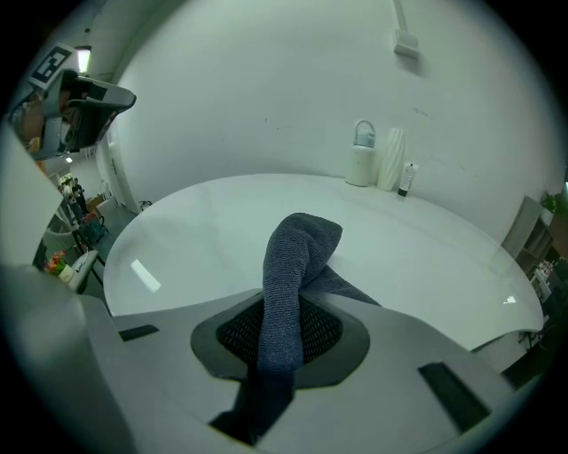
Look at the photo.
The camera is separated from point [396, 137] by 29.4 cm.
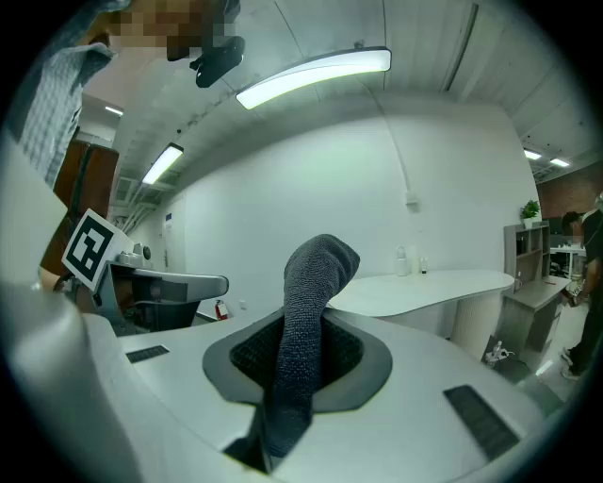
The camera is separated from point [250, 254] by 146.0 cm.
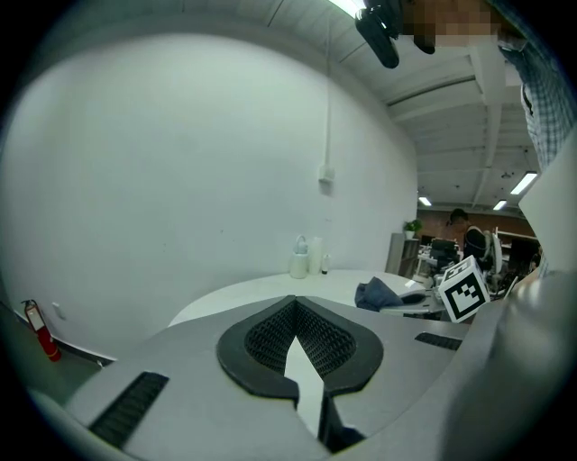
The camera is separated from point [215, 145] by 48.2 cm.
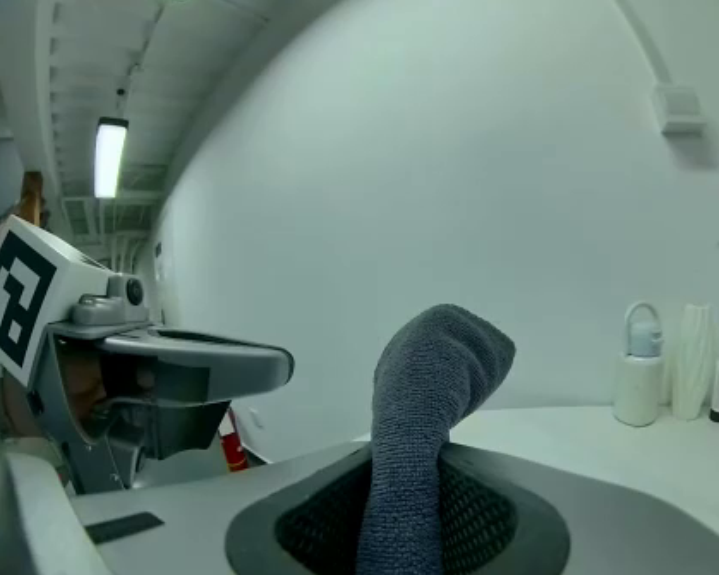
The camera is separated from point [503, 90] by 45.0 cm.
